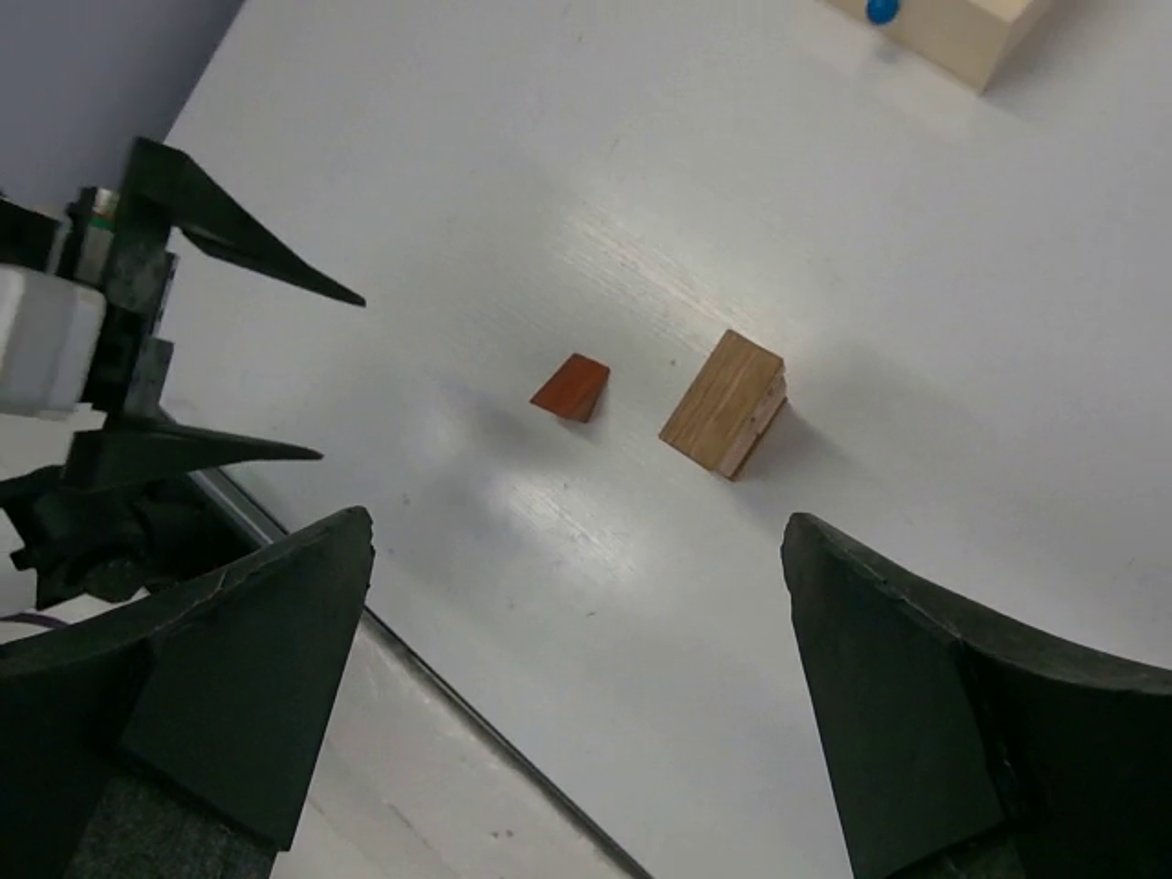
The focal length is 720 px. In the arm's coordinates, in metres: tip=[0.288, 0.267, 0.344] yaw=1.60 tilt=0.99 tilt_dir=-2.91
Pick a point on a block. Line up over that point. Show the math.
Block: pixel (718, 425)
Spot straight below the gripper: (748, 506)
Gap right in the picture ≈ 0.003 m
Gap up in the picture ≈ 0.038 m
Picture right, in the arm's axes = (cos(yaw), sin(yaw)) = (cos(1.60), sin(1.60)) = (-0.029, 1.000)
Picture up, in the arm's axes = (-sin(yaw), cos(yaw)) = (-1.000, -0.029)
Move = gap right × picture right + gap up × picture up = 0.003 × (-0.029, 1.000) + 0.038 × (-1.000, -0.029) = (-0.038, 0.002) m
Goal = tip + move = (0.288, 0.267) + (-0.038, 0.002) = (0.250, 0.269) m
Distance to move = √((-0.038)² + 0.002²) = 0.038 m
Already lined up (within 0.02 m)? 0.038 ≥ 0.02, so no
